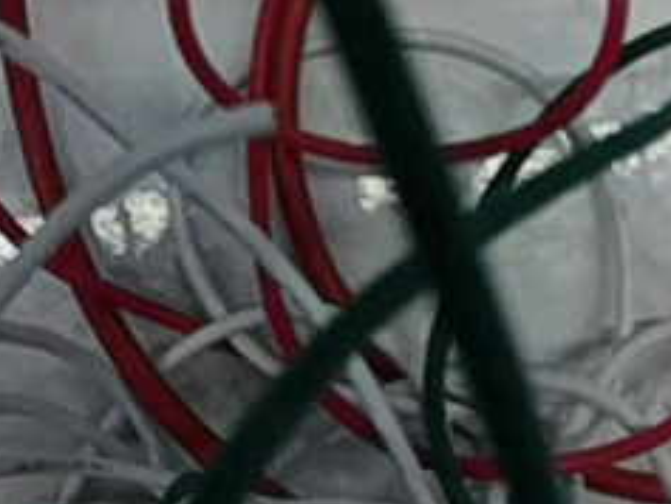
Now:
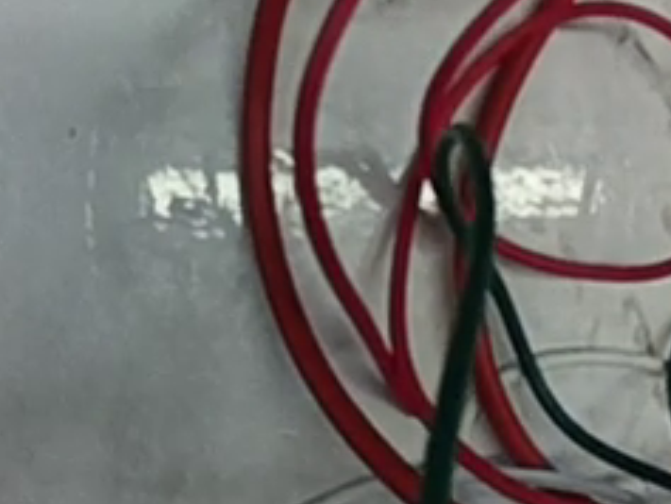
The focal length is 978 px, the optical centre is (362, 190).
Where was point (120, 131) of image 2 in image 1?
out of view
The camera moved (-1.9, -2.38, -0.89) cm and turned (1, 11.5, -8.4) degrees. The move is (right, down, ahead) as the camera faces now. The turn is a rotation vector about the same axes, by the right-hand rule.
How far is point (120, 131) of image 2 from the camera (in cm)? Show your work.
In image 1: out of view, so can't triangulate
Depth ~ 10.0 cm
